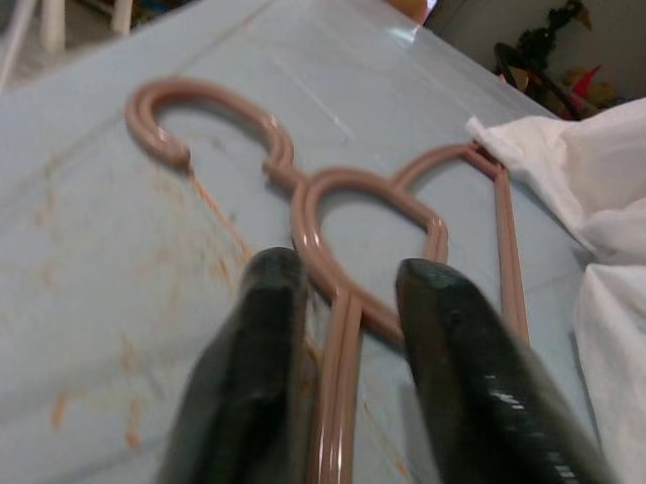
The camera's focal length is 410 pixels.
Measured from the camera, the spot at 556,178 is 31 centimetres away.
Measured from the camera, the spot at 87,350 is 9 centimetres away.
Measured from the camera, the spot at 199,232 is 12 centimetres away.
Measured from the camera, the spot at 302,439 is 9 centimetres away.
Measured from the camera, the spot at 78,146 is 13 centimetres away.
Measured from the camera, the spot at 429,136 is 29 centimetres away.
